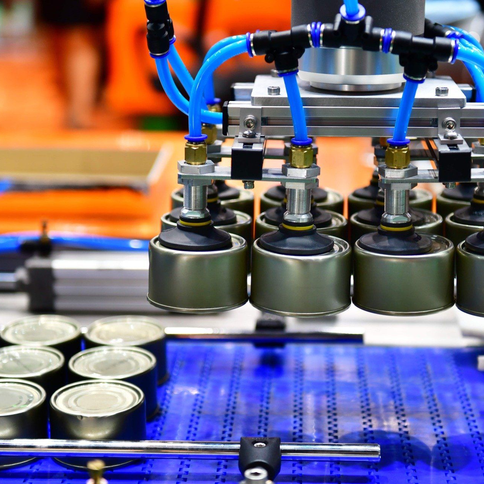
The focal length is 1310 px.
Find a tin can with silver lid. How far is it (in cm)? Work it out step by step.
Pixel: (97, 415)
Edges: (50, 421), (145, 410)
Span in pixels = sqrt((145 - 50)^2 + (421 - 410)^2) = 96 px
True span: about 8.5 cm
Depth = focal length * true span / span in pixels = 1310 * 8.5 / 96 = 116.0 cm
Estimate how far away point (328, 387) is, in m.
1.339
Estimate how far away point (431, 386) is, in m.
1.334
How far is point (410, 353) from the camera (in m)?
1.411
